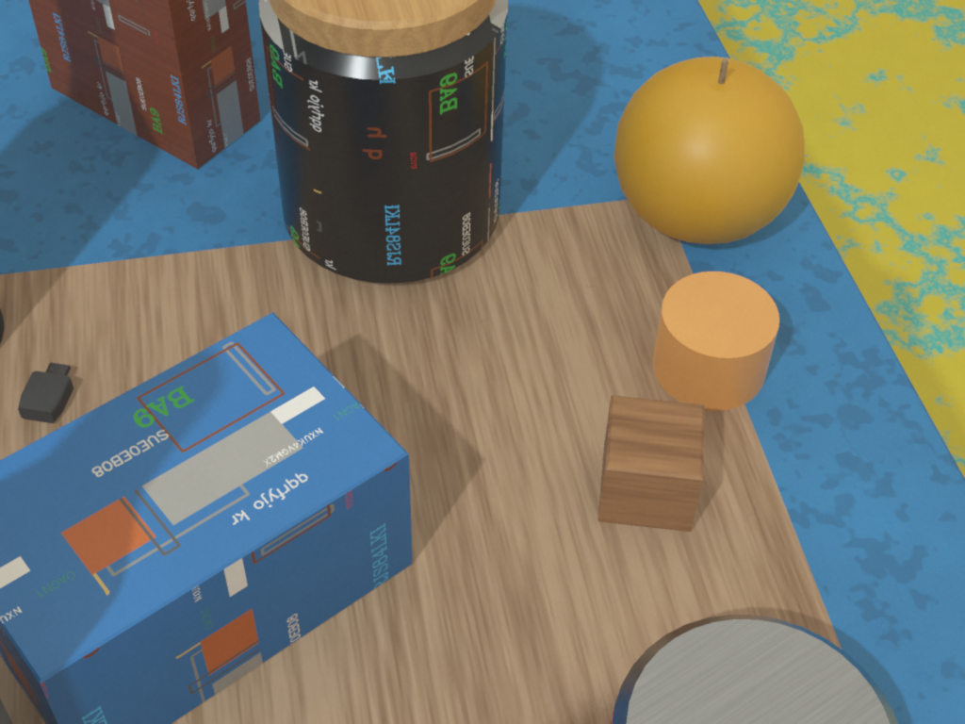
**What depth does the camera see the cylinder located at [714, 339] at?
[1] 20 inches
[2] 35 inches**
[1]

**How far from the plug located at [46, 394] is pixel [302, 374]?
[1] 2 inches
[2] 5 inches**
[2]

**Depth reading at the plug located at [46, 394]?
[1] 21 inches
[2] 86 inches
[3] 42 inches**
[1]

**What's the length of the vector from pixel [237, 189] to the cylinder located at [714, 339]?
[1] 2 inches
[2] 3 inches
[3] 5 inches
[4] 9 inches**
[4]

